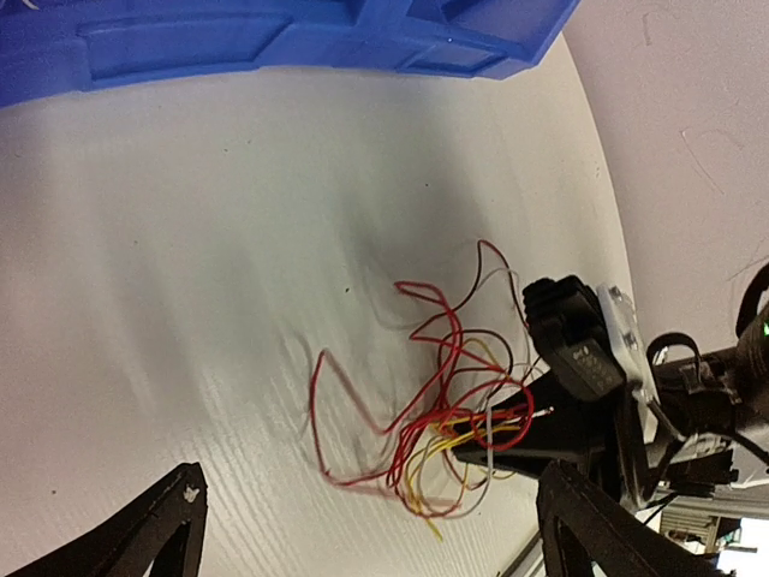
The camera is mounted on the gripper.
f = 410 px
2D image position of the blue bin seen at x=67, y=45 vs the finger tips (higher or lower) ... higher
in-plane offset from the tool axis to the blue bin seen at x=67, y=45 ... 8.8 centimeters left, then 11.4 centimeters up
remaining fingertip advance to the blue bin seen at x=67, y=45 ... 4.0 centimeters
